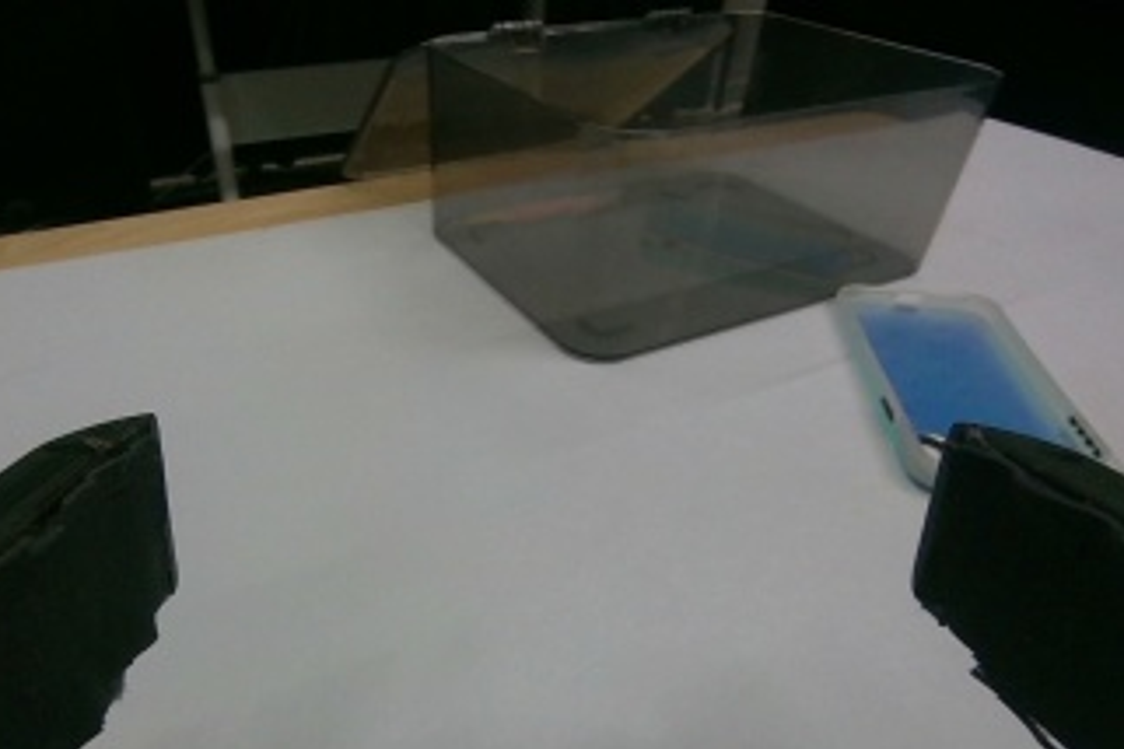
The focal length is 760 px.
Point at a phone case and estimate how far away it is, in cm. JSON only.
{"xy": [950, 365], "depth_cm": 33.3}
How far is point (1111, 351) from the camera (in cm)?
34.6
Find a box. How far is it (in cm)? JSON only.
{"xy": [698, 166], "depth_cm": 28.9}
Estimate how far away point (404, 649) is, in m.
0.214
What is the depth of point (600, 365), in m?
0.327
